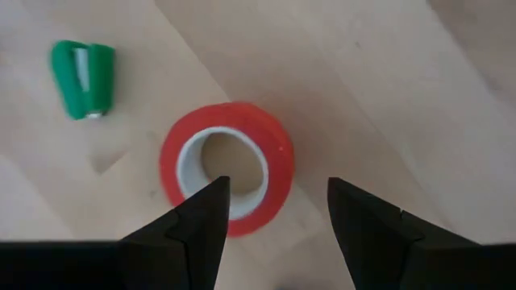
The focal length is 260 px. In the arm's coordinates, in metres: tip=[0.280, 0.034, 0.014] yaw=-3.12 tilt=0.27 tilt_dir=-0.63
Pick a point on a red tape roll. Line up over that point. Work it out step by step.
Red tape roll: pixel (227, 167)
Going straight down, the gripper lands at: (283, 184)
Offset right in the picture: about -0.033 m
Offset up in the picture: about -0.002 m
Picture right, in the arm's axes = (cos(yaw), sin(yaw)) = (cos(-3.12), sin(-3.12)) = (-1.000, -0.022)
Picture up, in the arm's axes = (-sin(yaw), cos(yaw)) = (0.022, -1.000)
Move = offset right * picture right + offset up * picture up = -0.033 * (-1.000, -0.022) + (-0.002) * (0.022, -1.000) = (0.033, 0.003) m
Target = tip + move = (0.280, 0.034) + (0.033, 0.003) = (0.313, 0.037) m
Distance to move = sqrt(0.033^2 + 0.003^2) = 0.033 m
Lined up to begin with (within 0.02 m)? 0.033 >= 0.02, so no
